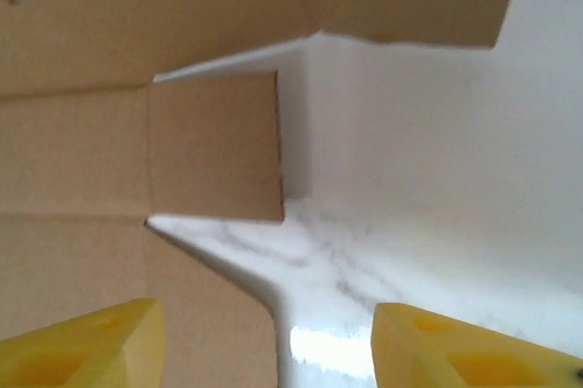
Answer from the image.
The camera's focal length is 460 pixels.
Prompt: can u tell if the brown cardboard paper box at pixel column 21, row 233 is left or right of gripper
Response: Left, I think.

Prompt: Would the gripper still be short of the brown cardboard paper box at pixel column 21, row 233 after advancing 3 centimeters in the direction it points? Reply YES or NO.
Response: YES

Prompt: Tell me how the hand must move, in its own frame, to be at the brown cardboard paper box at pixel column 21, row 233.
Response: It's 9.6 centimeters to the left, 3.3 centimeters down and 7.6 centimeters forward in the gripper's frame.

